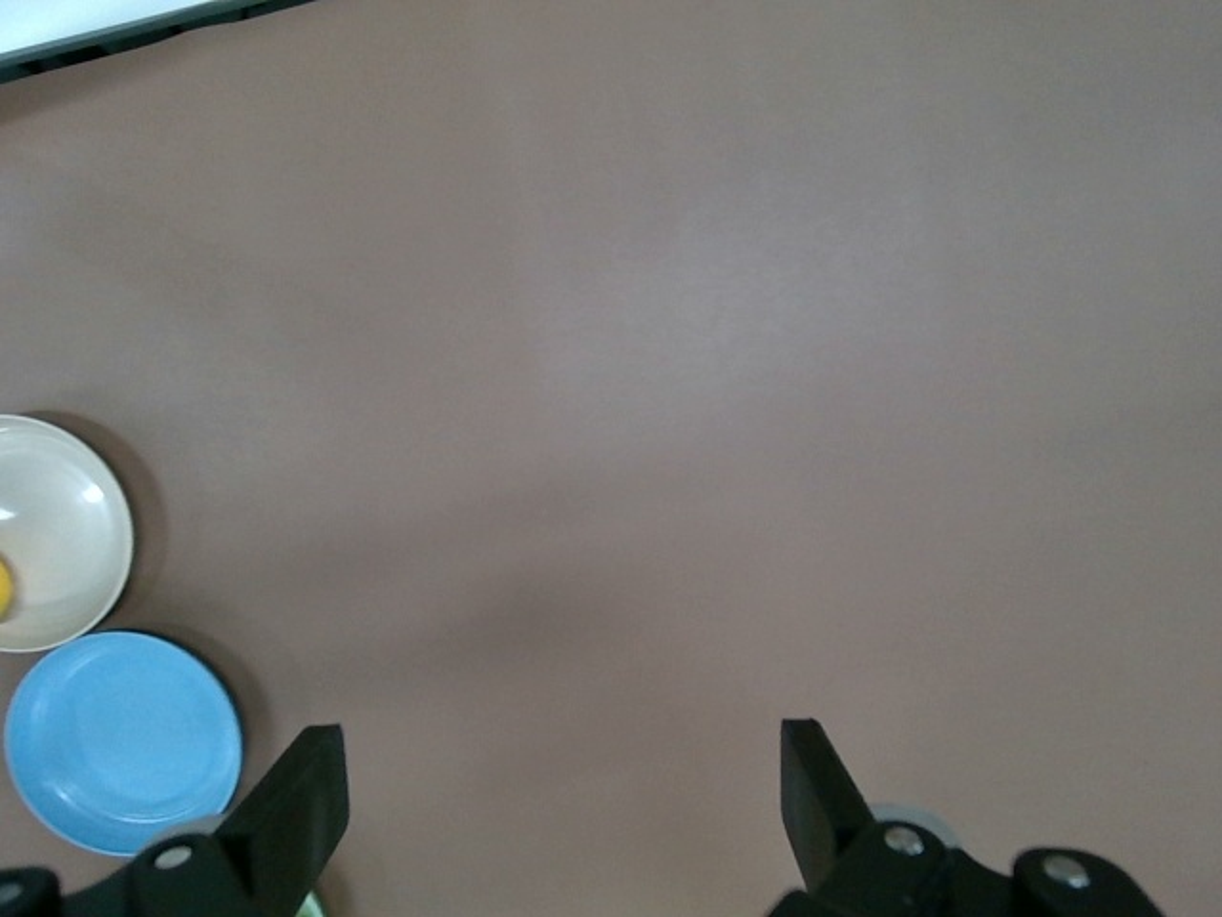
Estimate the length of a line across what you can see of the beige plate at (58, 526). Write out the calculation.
True size ≈ 17.8 cm
Edges: (67, 432), (67, 642)
Apparent size = 642 − 432 = 210 px
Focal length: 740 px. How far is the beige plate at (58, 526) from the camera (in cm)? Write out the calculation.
Depth = focal length × true size ÷ apparent size = 740 × 17.8 ÷ 210 = 62.7 cm
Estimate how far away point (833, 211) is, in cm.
59.3
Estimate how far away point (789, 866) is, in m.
0.65
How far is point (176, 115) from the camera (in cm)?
59.5
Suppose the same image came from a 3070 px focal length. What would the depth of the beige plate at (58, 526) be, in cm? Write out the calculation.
Depth = focal length × true size ÷ apparent size = 3070 × 17.8 ÷ 210 = 260.2 cm
